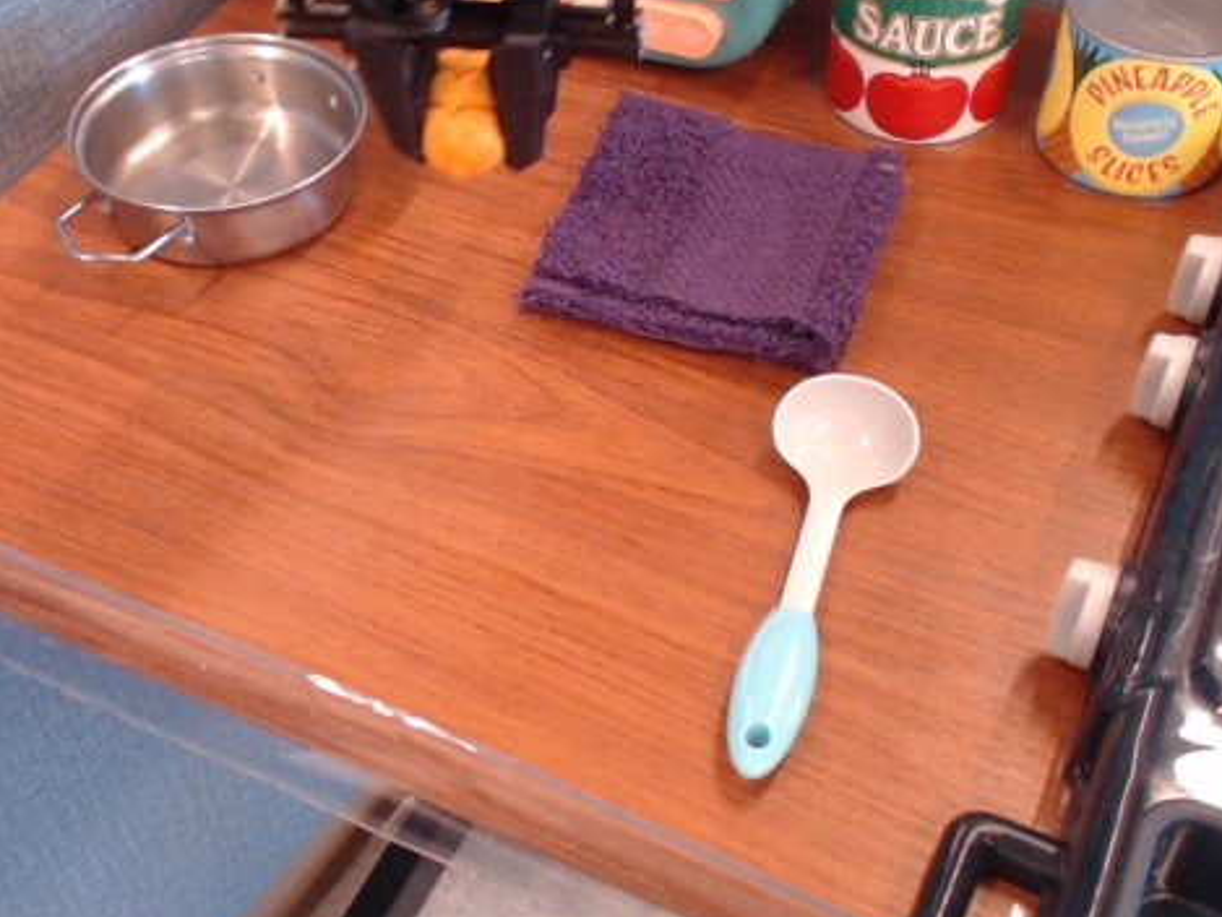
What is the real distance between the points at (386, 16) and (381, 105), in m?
0.027
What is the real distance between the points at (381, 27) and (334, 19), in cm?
1.8
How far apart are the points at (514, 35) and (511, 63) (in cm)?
0.8
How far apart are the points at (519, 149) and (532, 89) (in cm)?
2.5
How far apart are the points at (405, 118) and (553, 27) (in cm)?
5.4
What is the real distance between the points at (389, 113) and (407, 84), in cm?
1.1
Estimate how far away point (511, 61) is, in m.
0.420
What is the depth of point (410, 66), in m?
0.438
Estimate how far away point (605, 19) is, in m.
0.421
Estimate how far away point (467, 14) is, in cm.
42.6
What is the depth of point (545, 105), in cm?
43.1
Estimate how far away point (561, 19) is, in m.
0.422
